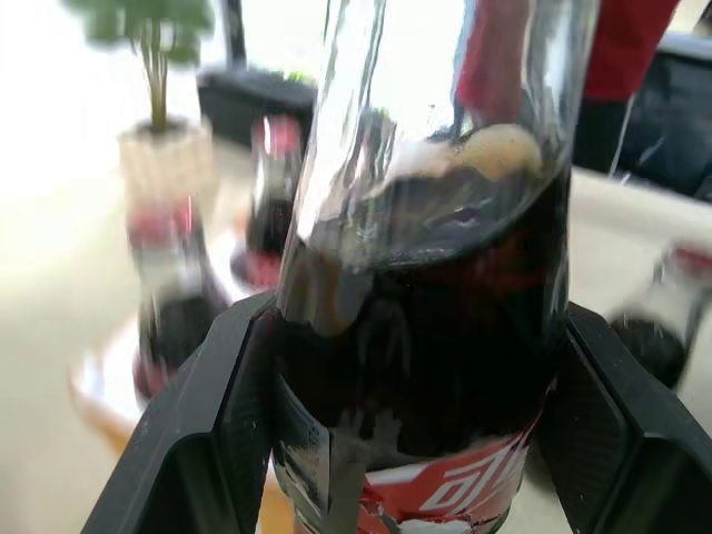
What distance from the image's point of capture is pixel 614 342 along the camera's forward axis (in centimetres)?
7.2

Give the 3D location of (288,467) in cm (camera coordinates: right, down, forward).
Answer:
(-1.2, 3.7, 8.1)

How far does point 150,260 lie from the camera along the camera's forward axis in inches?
6.83

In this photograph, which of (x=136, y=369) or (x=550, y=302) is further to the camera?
(x=136, y=369)

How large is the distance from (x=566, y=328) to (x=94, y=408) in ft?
0.720

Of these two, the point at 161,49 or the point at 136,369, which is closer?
the point at 136,369

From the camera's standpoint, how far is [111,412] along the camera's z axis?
0.675 ft

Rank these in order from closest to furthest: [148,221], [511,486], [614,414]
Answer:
[614,414], [511,486], [148,221]

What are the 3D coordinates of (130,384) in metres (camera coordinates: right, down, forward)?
(-0.108, 0.056, 0.210)

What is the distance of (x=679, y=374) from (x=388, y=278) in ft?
0.763

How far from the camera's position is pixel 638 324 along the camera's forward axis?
22.4cm

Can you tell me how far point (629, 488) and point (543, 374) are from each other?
0.061 ft

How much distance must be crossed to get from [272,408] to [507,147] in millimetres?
58

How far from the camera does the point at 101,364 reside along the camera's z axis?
0.714 feet

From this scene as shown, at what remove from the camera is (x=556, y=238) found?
64mm

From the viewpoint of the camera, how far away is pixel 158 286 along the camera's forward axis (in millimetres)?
183

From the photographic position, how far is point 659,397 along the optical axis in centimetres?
6.2

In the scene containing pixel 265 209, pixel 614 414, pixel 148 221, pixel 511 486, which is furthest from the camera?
pixel 265 209

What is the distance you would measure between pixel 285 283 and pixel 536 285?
1.56 inches

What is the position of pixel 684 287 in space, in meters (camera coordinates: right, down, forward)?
(0.154, 0.009, 0.204)

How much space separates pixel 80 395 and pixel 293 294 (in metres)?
0.199

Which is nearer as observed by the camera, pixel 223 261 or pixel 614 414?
pixel 614 414

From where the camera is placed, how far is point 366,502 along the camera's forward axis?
0.241 ft
